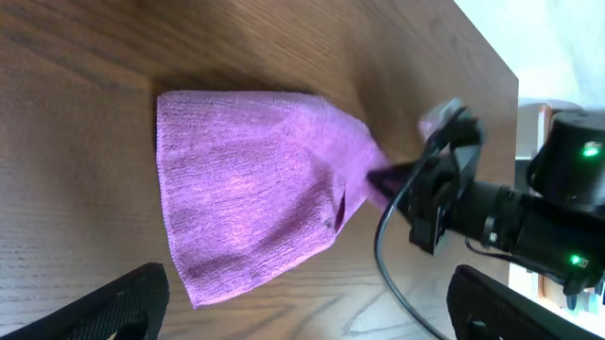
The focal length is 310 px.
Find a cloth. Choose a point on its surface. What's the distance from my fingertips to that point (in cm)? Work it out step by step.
Where the fingertips would meet: pixel (301, 279), depth ≈ 9.5 cm
Cloth: pixel (267, 156), depth ≈ 29.5 cm
Ahead = object depth - fingertip depth = 29.5 - 9.5 = 20.0 cm
Right of the fingertips ≈ -3.5 cm
Down from the fingertips ≈ -4.8 cm
Total distance = √(ahead² + right² + down²) = √(20.0² + (-3.5)² + (-4.8)²) = 20.9 cm
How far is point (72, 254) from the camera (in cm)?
20.3
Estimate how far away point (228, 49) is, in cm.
27.6
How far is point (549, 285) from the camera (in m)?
1.077
